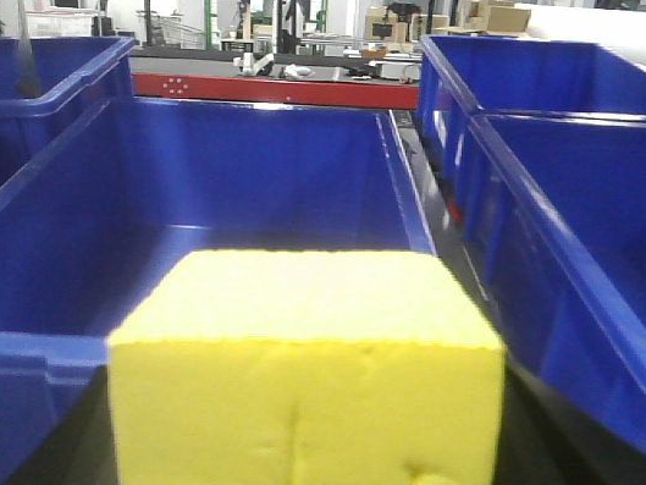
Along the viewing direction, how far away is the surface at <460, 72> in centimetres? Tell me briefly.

117.9 cm or so.

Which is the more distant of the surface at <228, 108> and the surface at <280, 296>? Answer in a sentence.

I'd go with the surface at <228, 108>.

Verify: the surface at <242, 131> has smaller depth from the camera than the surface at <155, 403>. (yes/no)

No

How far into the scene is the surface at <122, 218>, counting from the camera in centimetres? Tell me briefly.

Roughly 77.0 cm from the viewpoint.

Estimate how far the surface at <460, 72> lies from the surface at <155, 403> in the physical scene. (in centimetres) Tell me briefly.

Roughly 119.1 cm.

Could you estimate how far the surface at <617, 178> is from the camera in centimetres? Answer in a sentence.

It's 77.4 cm away.

